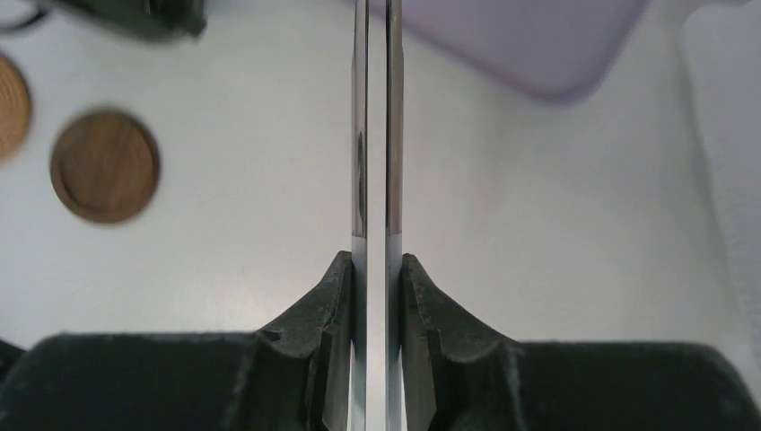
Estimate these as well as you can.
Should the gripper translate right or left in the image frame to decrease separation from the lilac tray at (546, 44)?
right
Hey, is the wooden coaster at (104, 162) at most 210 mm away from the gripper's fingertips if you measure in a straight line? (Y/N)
N
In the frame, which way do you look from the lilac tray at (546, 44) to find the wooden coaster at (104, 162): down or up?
down
